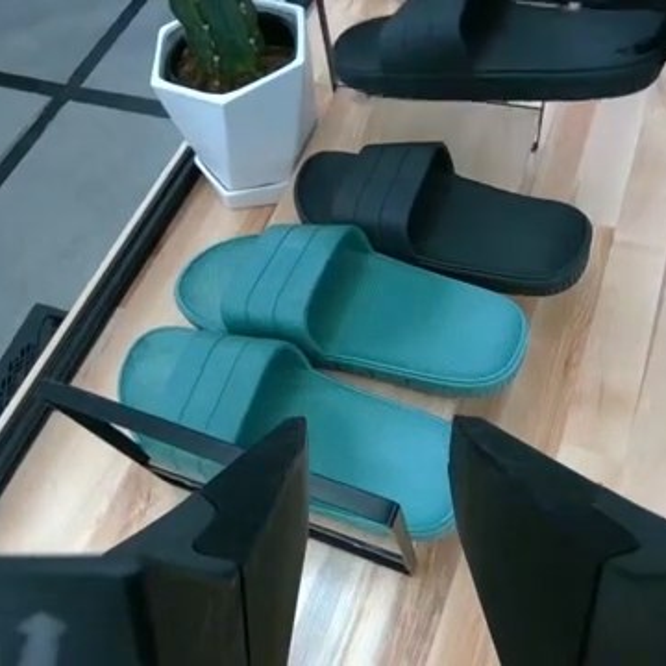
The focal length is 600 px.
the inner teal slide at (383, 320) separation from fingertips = 32.4 centimeters
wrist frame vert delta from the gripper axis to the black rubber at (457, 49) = 10.4 centimeters up
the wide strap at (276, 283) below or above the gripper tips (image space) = above
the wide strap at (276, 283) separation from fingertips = 34.5 centimeters
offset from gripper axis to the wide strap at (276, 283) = 5.0 centimeters left, 5.9 centimeters down
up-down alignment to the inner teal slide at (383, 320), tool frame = 7.9 centimeters down
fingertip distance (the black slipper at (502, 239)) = 36.3 centimeters
